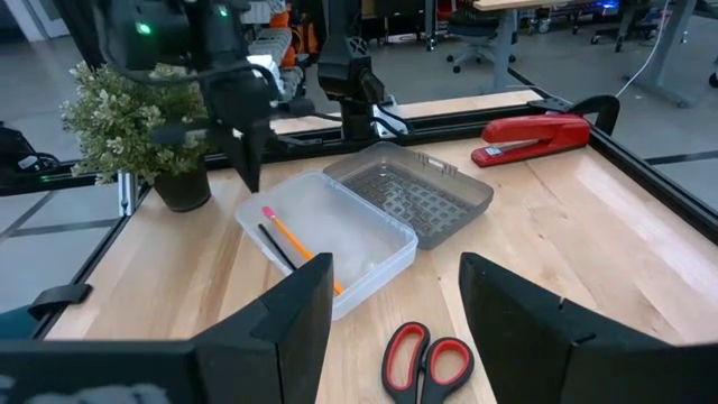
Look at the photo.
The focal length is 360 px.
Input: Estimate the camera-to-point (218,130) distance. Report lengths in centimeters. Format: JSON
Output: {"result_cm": 39.3}
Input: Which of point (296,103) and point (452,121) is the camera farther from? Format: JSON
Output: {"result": "point (452,121)"}
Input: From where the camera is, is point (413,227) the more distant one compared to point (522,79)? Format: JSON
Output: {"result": false}
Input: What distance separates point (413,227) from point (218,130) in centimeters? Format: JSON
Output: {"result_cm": 25.3}
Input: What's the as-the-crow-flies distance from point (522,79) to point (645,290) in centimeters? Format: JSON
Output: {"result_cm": 317.9}
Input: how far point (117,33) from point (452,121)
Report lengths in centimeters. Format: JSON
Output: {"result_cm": 50.7}
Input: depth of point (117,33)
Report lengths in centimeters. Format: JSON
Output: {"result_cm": 31.5}
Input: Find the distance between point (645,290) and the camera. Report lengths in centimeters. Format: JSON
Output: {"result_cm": 34.9}
